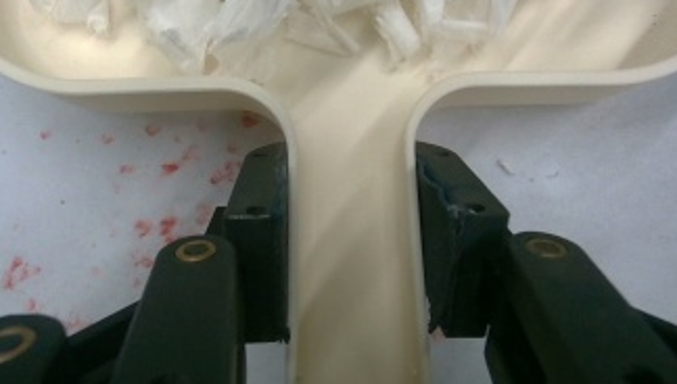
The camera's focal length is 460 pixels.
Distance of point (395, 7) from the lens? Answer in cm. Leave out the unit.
9.7

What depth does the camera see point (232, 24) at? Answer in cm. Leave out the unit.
10.0

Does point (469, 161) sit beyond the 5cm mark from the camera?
Yep

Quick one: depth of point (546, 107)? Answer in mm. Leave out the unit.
119

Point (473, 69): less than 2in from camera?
Nope

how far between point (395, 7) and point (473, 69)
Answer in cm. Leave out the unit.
2.3

